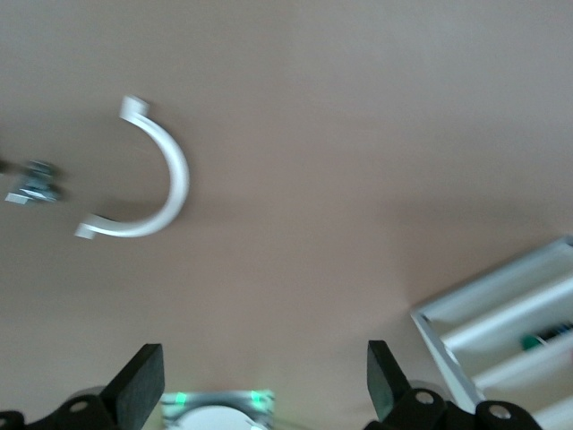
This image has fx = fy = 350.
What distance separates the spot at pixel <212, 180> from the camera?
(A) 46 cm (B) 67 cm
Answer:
A
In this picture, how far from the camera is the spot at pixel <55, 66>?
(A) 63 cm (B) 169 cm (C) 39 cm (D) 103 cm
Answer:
C
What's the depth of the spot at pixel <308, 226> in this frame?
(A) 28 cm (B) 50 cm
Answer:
B
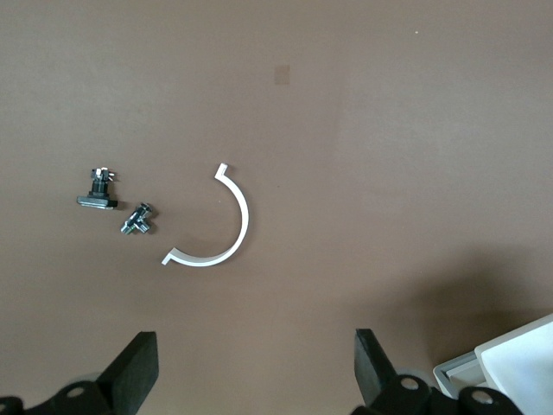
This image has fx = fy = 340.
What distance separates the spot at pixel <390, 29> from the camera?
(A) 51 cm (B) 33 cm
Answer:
A
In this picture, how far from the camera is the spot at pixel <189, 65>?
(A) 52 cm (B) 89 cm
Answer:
A
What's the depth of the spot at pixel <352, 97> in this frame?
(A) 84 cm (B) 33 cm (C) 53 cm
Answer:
C
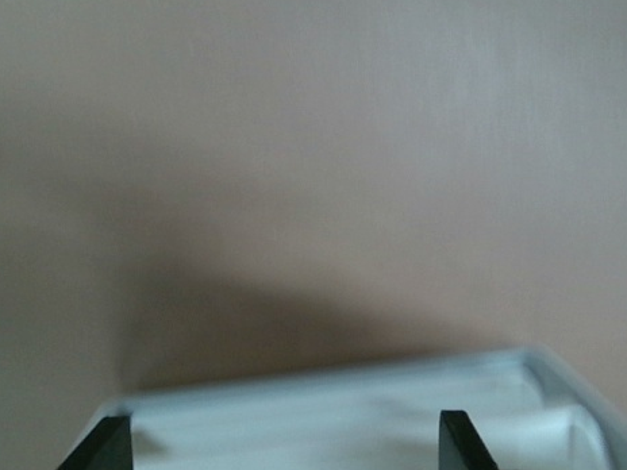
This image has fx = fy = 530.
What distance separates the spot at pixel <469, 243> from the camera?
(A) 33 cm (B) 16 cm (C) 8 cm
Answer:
A
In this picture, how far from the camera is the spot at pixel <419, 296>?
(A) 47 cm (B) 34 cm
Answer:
B
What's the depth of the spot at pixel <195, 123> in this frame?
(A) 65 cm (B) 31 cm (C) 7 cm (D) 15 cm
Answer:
B
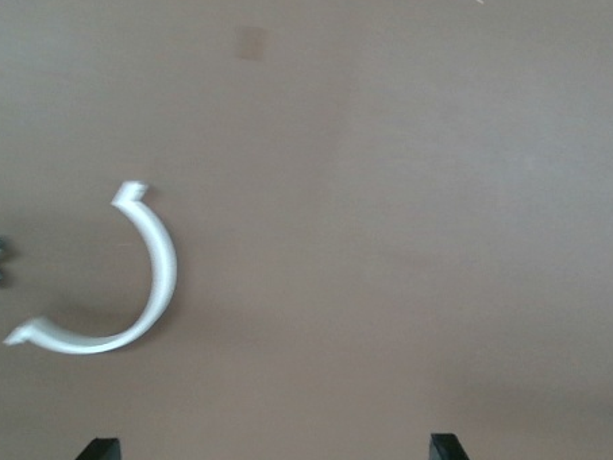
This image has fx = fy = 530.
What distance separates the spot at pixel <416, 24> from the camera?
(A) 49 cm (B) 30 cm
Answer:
A
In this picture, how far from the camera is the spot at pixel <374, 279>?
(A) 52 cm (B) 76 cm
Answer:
A
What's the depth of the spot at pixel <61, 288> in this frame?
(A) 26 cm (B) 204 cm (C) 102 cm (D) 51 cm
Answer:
D
